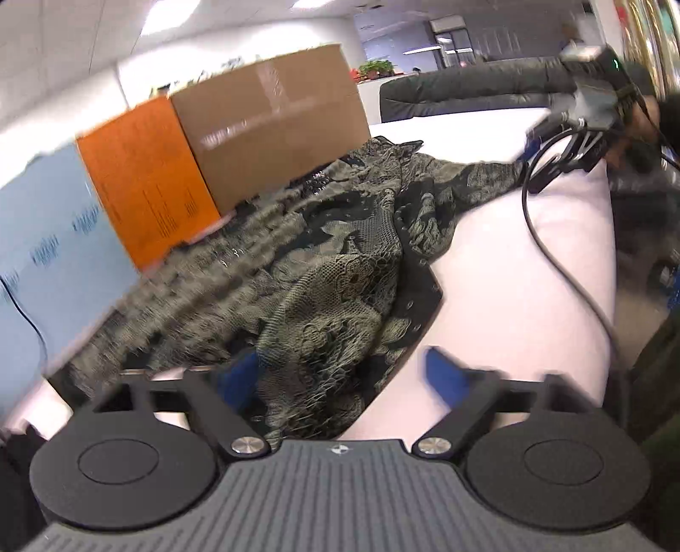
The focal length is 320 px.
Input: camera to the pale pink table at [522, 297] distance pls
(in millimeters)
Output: 184 mm
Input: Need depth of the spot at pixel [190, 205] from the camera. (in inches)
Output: 22.3 in
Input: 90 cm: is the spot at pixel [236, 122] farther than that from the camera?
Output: no
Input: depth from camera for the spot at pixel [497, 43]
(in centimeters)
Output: 400.8 cm
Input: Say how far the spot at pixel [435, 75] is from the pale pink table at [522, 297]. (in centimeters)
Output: 197.8 cm
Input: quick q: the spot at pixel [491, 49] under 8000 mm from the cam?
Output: yes
